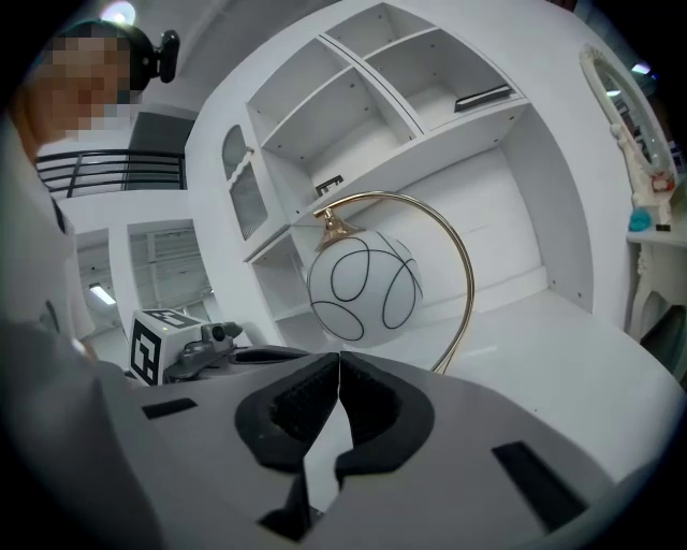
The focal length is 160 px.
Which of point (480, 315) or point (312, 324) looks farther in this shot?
point (312, 324)

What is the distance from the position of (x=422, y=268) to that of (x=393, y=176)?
323mm

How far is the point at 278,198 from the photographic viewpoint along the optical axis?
1.465 feet

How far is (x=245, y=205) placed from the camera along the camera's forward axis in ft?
1.753

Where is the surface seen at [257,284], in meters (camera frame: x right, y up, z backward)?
(-0.339, -0.047, -0.599)

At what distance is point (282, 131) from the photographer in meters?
0.421

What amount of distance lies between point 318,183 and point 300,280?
0.466 meters

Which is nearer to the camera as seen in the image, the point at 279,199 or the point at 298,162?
the point at 279,199

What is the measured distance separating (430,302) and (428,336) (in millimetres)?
129

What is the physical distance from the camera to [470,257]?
459 mm

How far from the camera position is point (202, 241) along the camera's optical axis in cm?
138.5

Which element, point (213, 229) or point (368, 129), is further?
point (213, 229)

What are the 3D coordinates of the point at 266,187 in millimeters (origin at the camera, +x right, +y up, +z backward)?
(-239, 268, -452)

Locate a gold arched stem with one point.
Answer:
(468, 271)

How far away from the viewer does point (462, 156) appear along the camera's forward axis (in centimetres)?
36.6

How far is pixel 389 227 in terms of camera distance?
570mm

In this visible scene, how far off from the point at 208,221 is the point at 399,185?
1.625 meters

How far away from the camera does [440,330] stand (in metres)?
0.482
